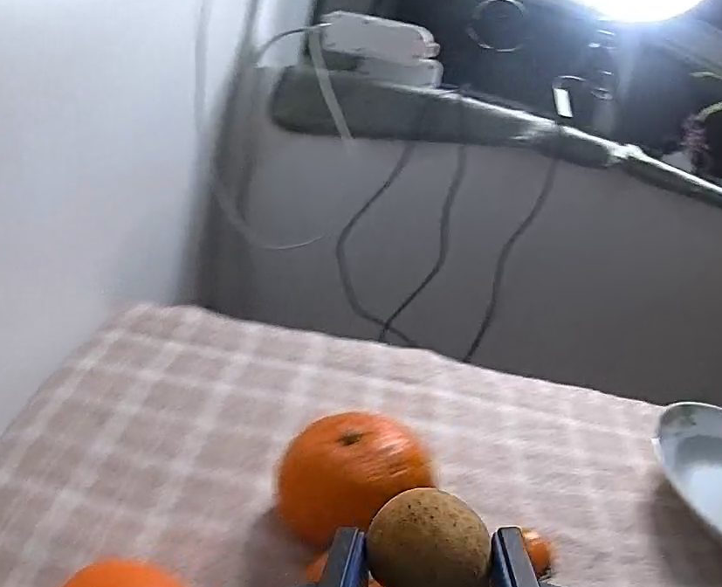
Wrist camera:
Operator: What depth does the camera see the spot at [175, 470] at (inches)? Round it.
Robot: I'd estimate 10 in.
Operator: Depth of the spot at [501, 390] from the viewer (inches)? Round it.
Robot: Somewhere near 15 in.
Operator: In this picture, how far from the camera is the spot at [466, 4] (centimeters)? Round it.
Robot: Roughly 122 cm.
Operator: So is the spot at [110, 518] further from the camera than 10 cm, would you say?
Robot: yes
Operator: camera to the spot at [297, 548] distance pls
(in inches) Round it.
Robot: The depth is 9 in.
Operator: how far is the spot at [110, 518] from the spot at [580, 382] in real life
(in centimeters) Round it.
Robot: It comes to 65 cm.
